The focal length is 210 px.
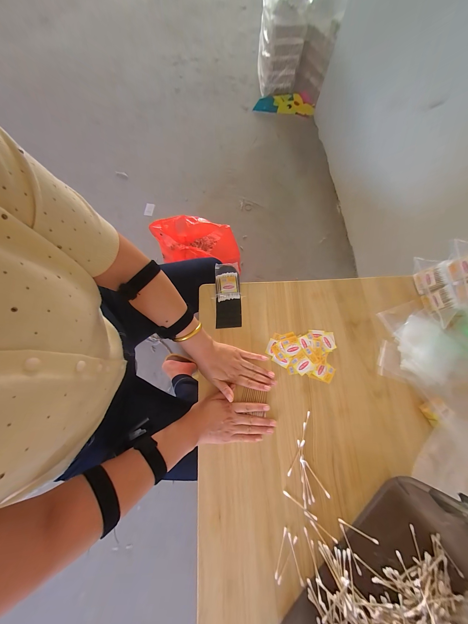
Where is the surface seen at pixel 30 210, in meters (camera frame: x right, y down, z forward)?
(-0.184, -0.092, 0.189)

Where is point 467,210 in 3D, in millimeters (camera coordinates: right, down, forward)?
(1036, -453, 926)

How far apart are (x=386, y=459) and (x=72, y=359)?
21.77 inches

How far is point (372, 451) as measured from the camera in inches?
16.25

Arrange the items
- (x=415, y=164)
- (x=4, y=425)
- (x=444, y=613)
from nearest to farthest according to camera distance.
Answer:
(x=4, y=425), (x=444, y=613), (x=415, y=164)

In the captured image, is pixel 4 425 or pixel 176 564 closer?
pixel 4 425

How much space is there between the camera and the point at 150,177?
133.4cm

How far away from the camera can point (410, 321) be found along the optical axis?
19.56 inches

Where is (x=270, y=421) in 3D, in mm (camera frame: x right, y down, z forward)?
(75, 227, 433)

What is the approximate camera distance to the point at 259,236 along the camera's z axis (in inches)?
47.25

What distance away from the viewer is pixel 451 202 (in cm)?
95.2

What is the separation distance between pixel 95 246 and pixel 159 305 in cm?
13.0

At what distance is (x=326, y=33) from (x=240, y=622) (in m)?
2.363

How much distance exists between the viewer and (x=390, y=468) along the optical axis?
40.1 centimetres

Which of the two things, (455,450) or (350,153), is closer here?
(455,450)

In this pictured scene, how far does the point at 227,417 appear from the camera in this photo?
0.418m

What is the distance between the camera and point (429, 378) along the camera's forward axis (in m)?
0.444

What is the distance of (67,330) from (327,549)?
54.5 centimetres

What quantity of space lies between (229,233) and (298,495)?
89.5 cm

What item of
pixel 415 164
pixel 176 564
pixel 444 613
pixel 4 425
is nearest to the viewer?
pixel 4 425

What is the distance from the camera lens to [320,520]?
1.263ft

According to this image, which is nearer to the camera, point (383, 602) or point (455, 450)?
point (383, 602)

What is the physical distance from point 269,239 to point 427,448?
1.054 meters
